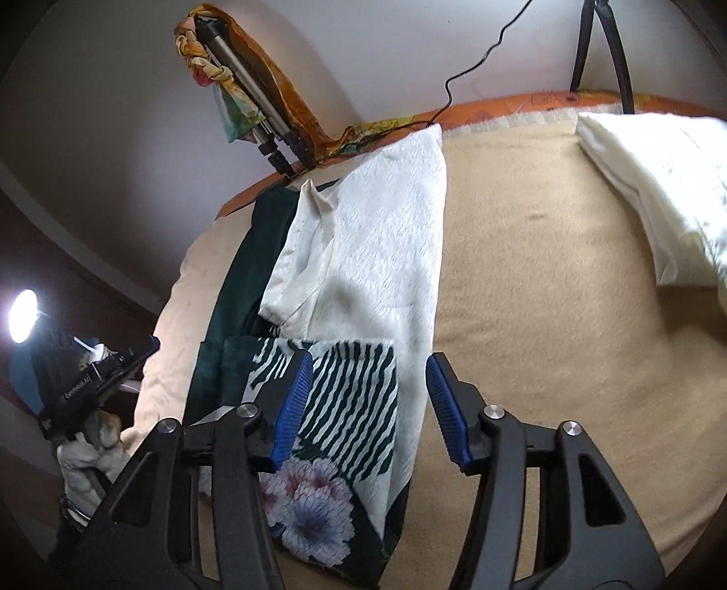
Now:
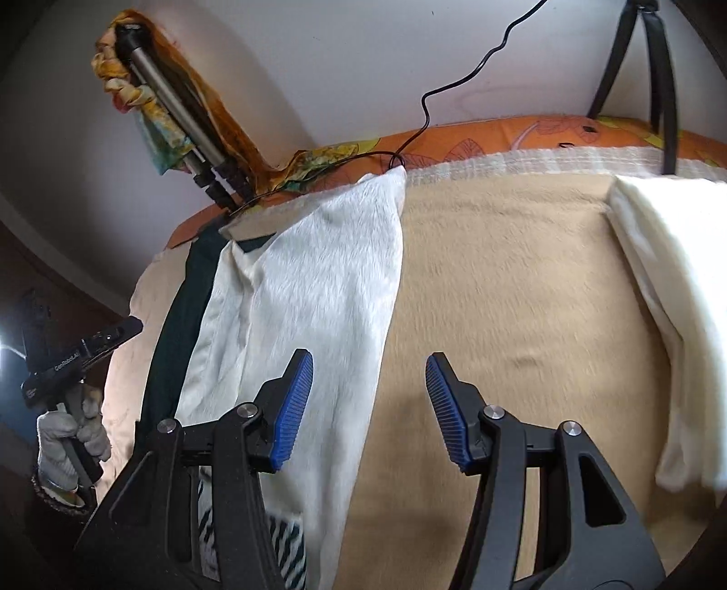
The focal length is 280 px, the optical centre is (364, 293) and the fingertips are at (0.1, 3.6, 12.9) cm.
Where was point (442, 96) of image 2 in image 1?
[460, 81]
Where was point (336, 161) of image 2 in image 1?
[382, 132]
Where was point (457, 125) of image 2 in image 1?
[472, 103]
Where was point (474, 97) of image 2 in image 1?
[483, 81]
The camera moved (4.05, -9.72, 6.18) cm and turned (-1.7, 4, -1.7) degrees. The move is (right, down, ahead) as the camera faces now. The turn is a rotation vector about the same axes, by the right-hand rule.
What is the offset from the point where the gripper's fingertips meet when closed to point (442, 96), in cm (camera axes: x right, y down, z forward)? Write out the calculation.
In image 1: (460, 81)
Lens distortion: too large to triangulate
Estimated depth ≈ 22.1 cm
Right of the camera ≈ 7.8 cm
Down from the camera ≈ -19.7 cm
Offset = (right, down, depth) - fingertips = (7.8, -19.7, 22.1) - (0.1, 3.6, 12.9) = (7.7, -23.3, 9.2) cm
Would closing now pinch that exact spot? no
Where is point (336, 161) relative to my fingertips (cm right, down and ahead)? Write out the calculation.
In image 1: (382, 132)
Lens distortion: too large to triangulate
Estimated depth ≈ 29.8 cm
Right of the camera ≈ -3.2 cm
Down from the camera ≈ -15.3 cm
Offset = (right, down, depth) - fingertips = (-3.2, -15.3, 29.8) - (0.1, 3.6, 12.9) = (-3.3, -18.9, 16.9) cm
Would closing now pinch that exact spot? no
